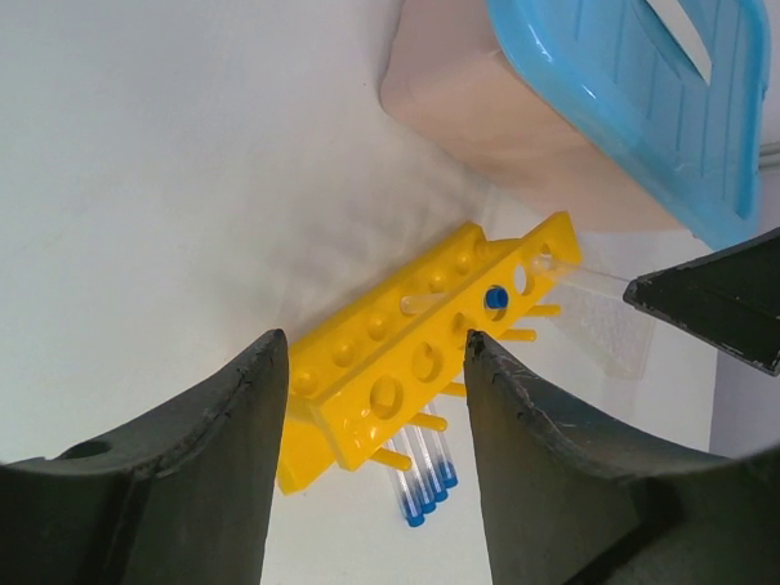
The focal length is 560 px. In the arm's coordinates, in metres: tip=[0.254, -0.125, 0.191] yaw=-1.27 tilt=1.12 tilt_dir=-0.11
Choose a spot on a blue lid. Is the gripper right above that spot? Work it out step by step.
Blue lid: at (619, 70)
Going straight down, the gripper lands at: (154, 335)
Error right in the picture ≈ 0.205 m
Error up in the picture ≈ 0.150 m
Picture right, in the arm's axes = (cos(yaw), sin(yaw)) = (cos(-1.27), sin(-1.27)) = (0.296, -0.955)
Picture up, in the arm's axes = (-sin(yaw), cos(yaw)) = (0.955, 0.296)
Move = error right * picture right + error up * picture up = 0.205 * (0.296, -0.955) + 0.150 * (0.955, 0.296) = (0.204, -0.151) m
Target = tip + move = (0.254, -0.125) + (0.204, -0.151) = (0.458, -0.276) m
Length of the move = sqrt(0.204^2 + (-0.151)^2) = 0.254 m
Lined up (within 0.02 m)? 0.254 >= 0.02, so no
